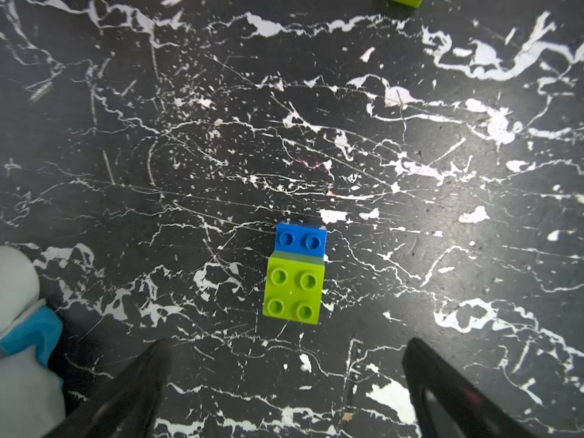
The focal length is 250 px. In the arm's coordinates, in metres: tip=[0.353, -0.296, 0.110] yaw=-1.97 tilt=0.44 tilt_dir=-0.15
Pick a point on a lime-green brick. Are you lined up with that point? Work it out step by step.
Lime-green brick: at (296, 271)
Going straight down, the gripper lands at: (298, 310)
Error right in the picture ≈ -0.001 m
Error up in the picture ≈ 0.020 m
Picture right, in the arm's axes = (cos(yaw), sin(yaw)) = (cos(-1.97), sin(-1.97)) = (-0.389, -0.921)
Picture up, in the arm's axes = (-sin(yaw), cos(yaw)) = (0.921, -0.389)
Move = error right · picture right + error up · picture up = -0.001 · (-0.389, -0.921) + 0.020 · (0.921, -0.389) = (0.019, -0.007) m
Target = tip + move = (0.353, -0.296) + (0.019, -0.007) = (0.372, -0.303) m
Distance to move = √(0.019² + (-0.007)²) = 0.02025 m
Lined up (within 0.02 m)? 0.02025 ≥ 0.02, so no
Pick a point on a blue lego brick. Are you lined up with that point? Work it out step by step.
Blue lego brick: at (301, 239)
Going straight down, the gripper lands at: (298, 310)
Error right in the picture ≈ 0.001 m
Error up in the picture ≈ 0.034 m
Picture right, in the arm's axes = (cos(yaw), sin(yaw)) = (cos(-1.97), sin(-1.97)) = (-0.389, -0.921)
Picture up, in the arm's axes = (-sin(yaw), cos(yaw)) = (0.921, -0.389)
Move = error right · picture right + error up · picture up = 0.001 · (-0.389, -0.921) + 0.034 · (0.921, -0.389) = (0.031, -0.014) m
Target = tip + move = (0.353, -0.296) + (0.031, -0.014) = (0.384, -0.310) m
Distance to move = √(0.031² + (-0.014)²) = 0.034 m
Lined up (within 0.02 m)? 0.034 ≥ 0.02, so no
